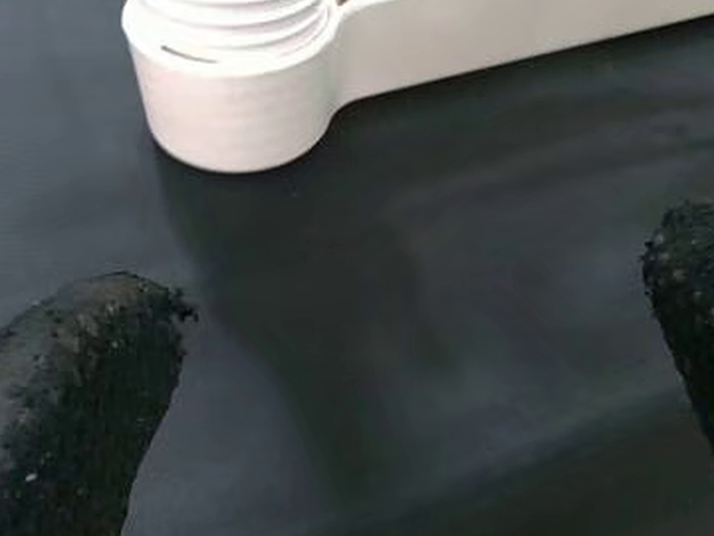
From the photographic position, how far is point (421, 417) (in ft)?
0.57

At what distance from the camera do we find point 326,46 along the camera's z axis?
0.651ft

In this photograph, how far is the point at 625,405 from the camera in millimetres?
180

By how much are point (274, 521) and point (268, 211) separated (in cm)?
8.2

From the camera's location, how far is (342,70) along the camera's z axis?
21.7 cm

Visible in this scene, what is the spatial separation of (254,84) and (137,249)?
0.164ft

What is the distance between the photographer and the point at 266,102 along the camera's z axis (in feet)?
0.64

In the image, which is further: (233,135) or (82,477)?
(233,135)

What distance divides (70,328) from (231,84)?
0.12m

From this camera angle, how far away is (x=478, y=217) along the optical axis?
0.21 m

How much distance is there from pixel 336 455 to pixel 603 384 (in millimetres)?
63

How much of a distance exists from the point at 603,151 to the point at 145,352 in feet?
0.58

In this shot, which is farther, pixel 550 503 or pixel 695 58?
pixel 695 58

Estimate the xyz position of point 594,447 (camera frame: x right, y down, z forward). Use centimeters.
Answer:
(5.1, 3.8, 17.4)

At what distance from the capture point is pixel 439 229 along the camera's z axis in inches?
8.27

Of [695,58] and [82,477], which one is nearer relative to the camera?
[82,477]

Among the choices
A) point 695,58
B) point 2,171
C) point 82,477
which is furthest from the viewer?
point 695,58

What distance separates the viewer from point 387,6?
0.21 meters

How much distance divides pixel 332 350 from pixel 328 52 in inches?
2.96

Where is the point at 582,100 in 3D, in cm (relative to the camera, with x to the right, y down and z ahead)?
(7.0, -5.2, 24.8)

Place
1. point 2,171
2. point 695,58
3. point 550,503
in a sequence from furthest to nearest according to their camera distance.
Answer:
point 695,58 → point 2,171 → point 550,503

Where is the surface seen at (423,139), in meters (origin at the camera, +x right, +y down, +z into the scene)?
(0.019, -0.037, 0.232)

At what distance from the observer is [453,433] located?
17.2 cm
